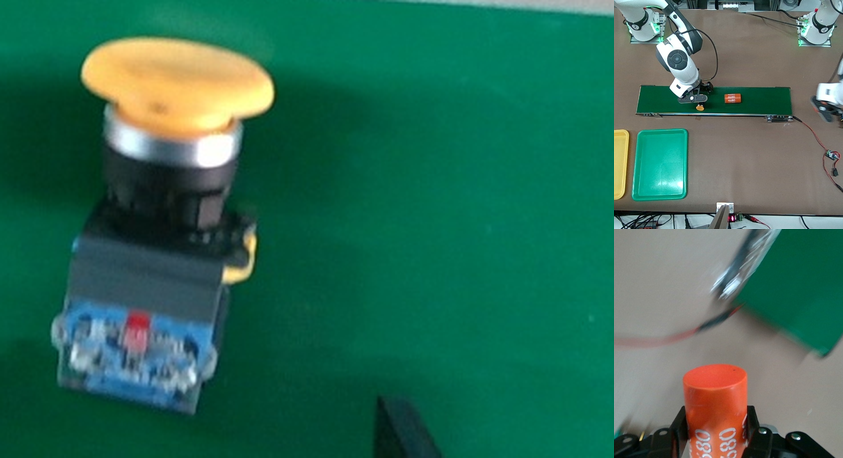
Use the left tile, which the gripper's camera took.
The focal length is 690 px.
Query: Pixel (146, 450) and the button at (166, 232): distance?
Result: Around 7.3 centimetres.
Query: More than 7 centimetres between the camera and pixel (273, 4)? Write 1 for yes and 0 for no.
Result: 1
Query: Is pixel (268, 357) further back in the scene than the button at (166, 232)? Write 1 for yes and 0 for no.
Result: 1
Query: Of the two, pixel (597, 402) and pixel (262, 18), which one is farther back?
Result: Pixel (597, 402).
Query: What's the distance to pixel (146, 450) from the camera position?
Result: Around 18.3 centimetres.
